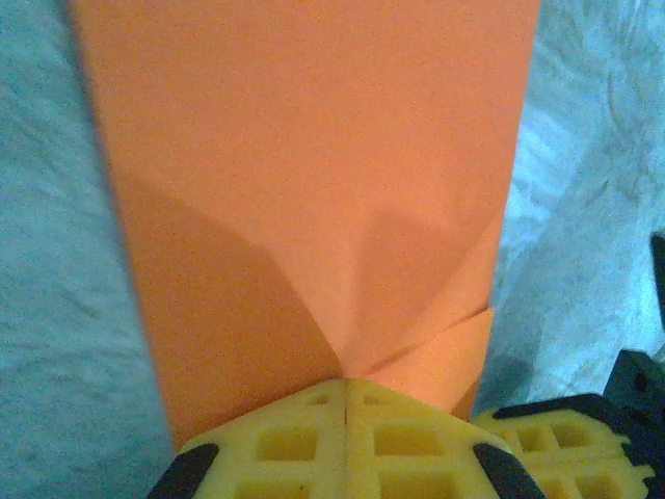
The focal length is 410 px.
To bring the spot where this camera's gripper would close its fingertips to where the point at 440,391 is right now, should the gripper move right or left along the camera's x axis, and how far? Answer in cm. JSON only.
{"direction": "right", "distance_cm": 3.1}

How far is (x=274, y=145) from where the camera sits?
0.066 m

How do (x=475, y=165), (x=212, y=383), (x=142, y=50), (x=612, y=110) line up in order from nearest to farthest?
1. (x=142, y=50)
2. (x=212, y=383)
3. (x=475, y=165)
4. (x=612, y=110)

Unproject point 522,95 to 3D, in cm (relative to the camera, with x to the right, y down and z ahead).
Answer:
(5.0, -4.2, 11.1)

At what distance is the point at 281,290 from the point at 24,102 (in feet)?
0.149

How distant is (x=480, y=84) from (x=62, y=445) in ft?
0.352

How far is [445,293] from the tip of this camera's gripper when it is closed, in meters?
0.041

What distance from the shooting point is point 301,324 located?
0.263 feet

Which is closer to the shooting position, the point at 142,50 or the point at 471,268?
the point at 142,50

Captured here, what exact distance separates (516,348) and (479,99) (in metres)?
0.106

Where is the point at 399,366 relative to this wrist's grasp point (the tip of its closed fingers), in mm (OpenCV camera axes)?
(15, -4, 15)

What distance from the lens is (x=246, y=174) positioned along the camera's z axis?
64mm

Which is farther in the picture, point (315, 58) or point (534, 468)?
point (534, 468)

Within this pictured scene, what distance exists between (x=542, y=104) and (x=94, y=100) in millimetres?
118

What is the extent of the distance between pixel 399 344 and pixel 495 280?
4.7 centimetres

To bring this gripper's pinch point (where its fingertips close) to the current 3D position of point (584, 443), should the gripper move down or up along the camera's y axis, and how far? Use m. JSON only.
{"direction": "down", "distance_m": 0.026}

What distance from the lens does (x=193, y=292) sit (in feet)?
0.208

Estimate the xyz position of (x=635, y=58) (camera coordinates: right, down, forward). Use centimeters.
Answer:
(11.7, -7.5, 15.9)

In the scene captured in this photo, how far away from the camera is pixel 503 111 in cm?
10.7

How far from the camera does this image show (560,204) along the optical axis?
0.150 metres

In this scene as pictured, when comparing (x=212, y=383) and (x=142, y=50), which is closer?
(x=142, y=50)

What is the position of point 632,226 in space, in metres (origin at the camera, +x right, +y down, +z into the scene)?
(0.166, -0.013, 0.227)

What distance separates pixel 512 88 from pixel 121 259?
10.1 cm

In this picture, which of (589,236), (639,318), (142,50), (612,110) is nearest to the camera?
(142,50)

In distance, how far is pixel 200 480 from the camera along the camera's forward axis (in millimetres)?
55

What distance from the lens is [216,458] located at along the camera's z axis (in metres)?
0.060

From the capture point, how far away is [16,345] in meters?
0.050
